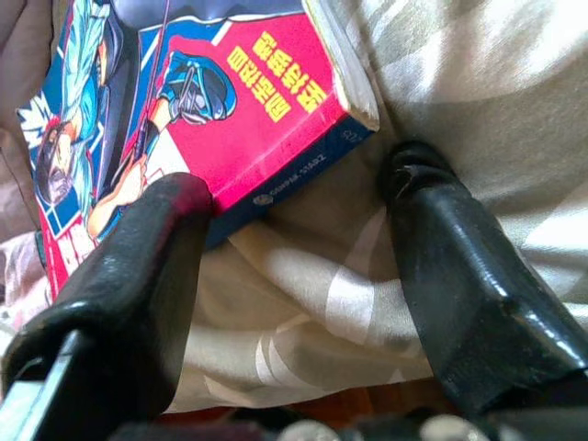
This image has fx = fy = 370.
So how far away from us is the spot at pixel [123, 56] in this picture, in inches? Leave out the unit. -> 5.8
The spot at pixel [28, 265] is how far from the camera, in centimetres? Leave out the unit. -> 24.2
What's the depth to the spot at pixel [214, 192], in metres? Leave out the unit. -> 0.101
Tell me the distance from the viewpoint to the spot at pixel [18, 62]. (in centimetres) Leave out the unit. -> 27.7
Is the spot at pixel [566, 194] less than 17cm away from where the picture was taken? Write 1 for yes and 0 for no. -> 1
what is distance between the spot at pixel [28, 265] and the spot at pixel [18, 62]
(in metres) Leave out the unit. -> 0.155
